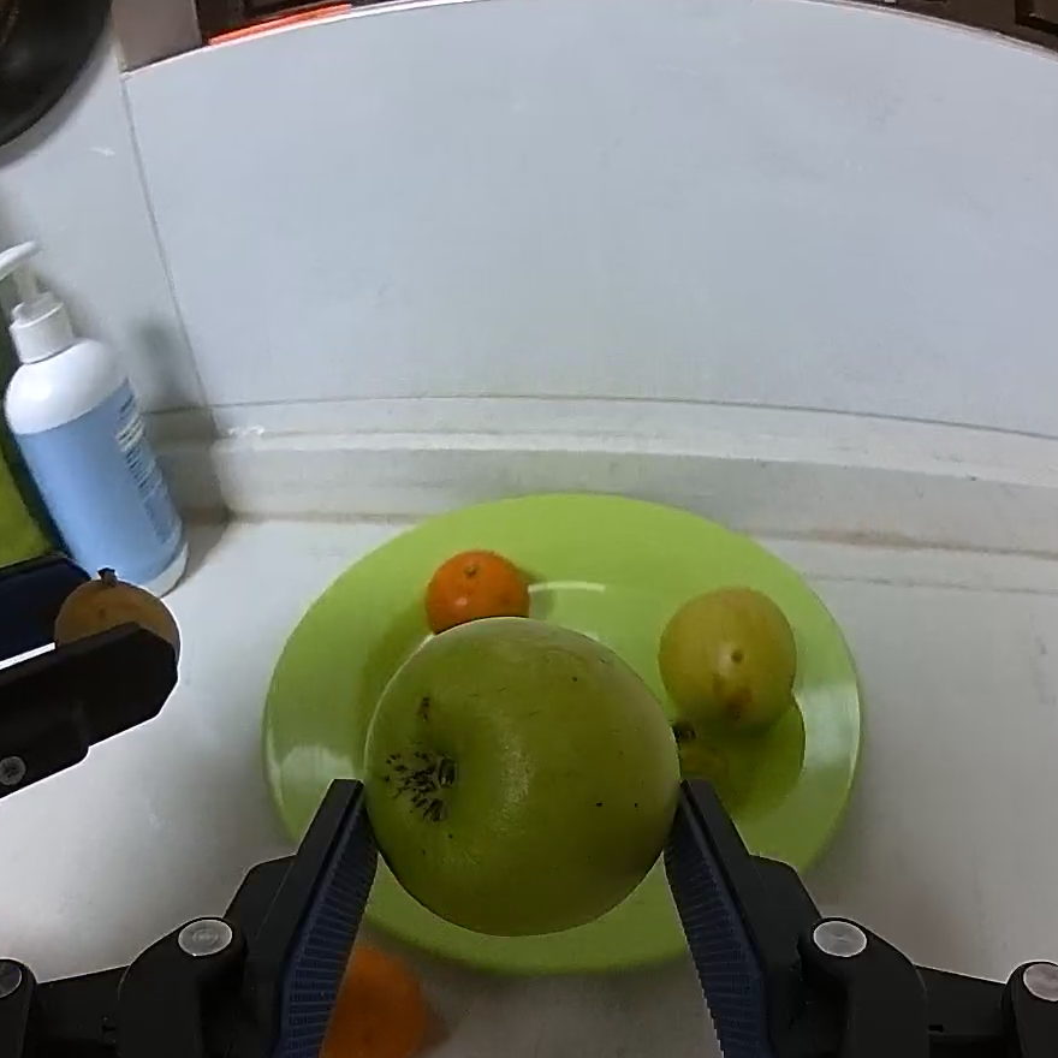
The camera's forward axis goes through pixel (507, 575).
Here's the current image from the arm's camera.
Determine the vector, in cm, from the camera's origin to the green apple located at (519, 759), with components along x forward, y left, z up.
(9.6, 0.0, -2.2)
